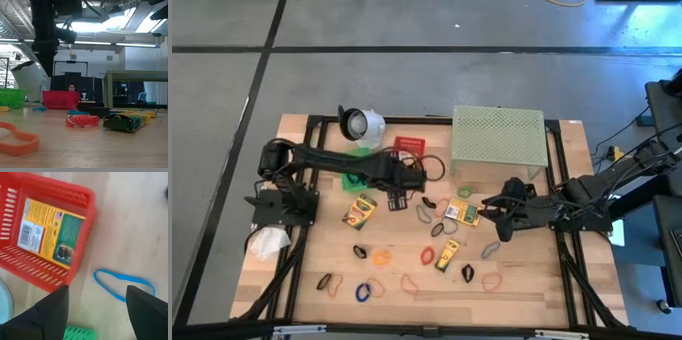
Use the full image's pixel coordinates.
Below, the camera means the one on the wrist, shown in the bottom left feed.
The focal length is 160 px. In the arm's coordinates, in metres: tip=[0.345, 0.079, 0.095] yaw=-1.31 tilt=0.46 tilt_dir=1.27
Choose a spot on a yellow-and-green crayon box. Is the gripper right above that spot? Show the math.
Yellow-and-green crayon box: pixel (49, 231)
Spot straight below the gripper: (123, 271)
Error right in the picture ≈ -0.095 m
Error up in the picture ≈ 0.051 m
Picture right, in the arm's axes = (cos(yaw), sin(yaw)) = (cos(-1.31), sin(-1.31)) = (0.258, -0.966)
Picture up, in the arm's axes = (-sin(yaw), cos(yaw)) = (0.966, 0.258)
Move = error right × picture right + error up × picture up = -0.095 × (0.258, -0.966) + 0.051 × (0.966, 0.258) = (0.025, 0.105) m
Goal = tip + move = (0.345, 0.079) + (0.025, 0.105) = (0.370, 0.184) m
Distance to move = √(0.025² + 0.105²) = 0.108 m
Lined up (within 0.02 m)? 0.108 ≥ 0.02, so no
